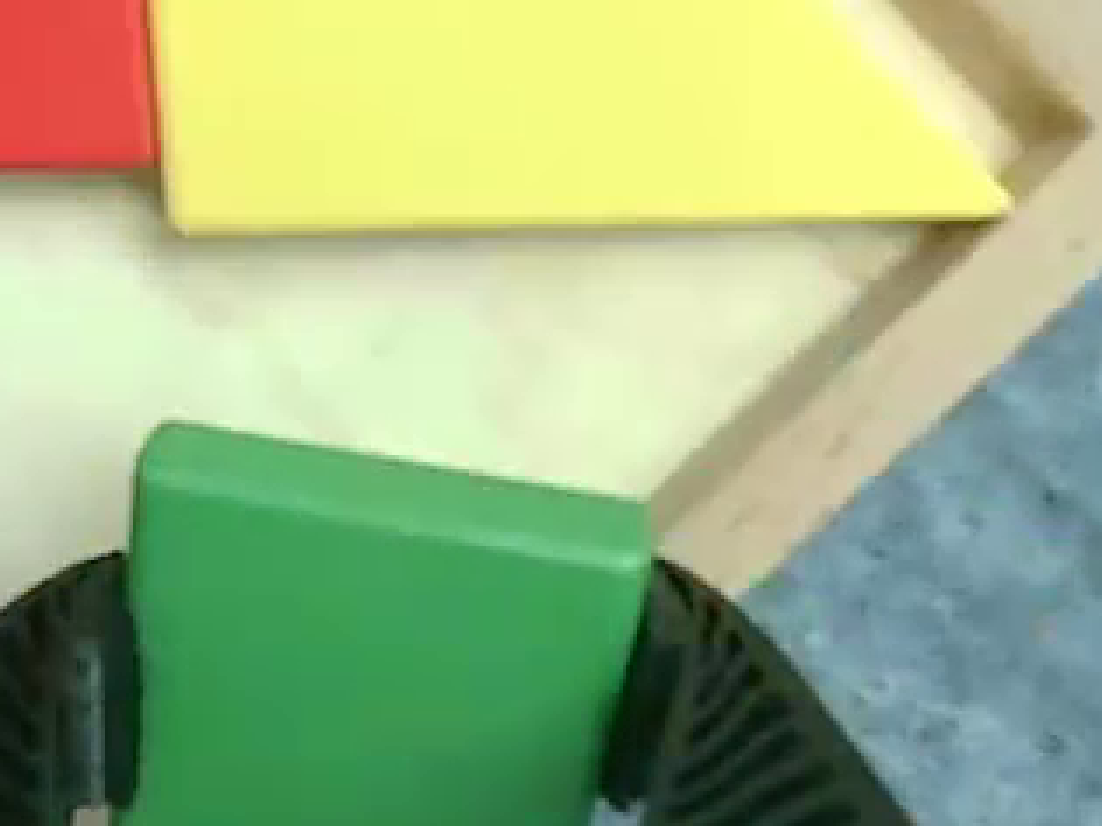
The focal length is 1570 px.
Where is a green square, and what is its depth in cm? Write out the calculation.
Pixel: (383, 642)
Opposite edges: (141, 644), (606, 725)
Span in pixels = √((606 − 141)² + (725 − 644)²) = 472 px
Real span ≈ 3.4 cm
Depth = focal length × real span / span in pixels = 1570 × 3.4 / 472 = 11.3 cm
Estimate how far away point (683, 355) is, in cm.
13.7
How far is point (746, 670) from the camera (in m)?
0.109
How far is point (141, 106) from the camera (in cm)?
12.4
